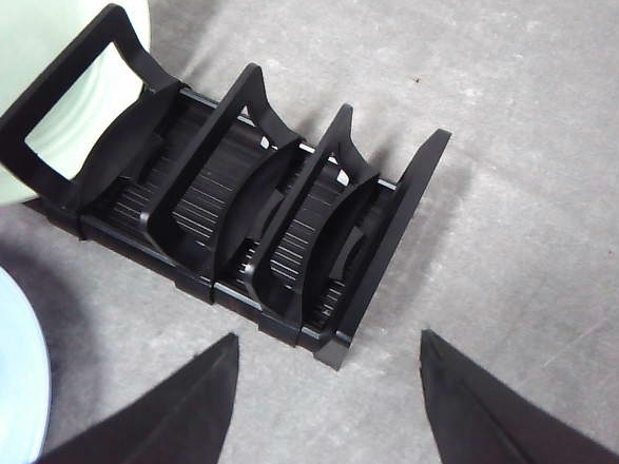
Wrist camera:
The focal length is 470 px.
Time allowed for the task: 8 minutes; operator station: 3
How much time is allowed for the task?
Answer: The task is allowed 8 minutes.
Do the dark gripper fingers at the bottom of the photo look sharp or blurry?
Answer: Blurry
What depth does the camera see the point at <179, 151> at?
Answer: 12.2 inches or so.
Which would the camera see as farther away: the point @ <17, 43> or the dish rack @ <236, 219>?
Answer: The point @ <17, 43> is more distant.
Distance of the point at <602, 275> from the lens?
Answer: It's about 11.3 inches away.
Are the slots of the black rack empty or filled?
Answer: Empty
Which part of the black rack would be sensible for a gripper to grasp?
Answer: One of its upright dividers
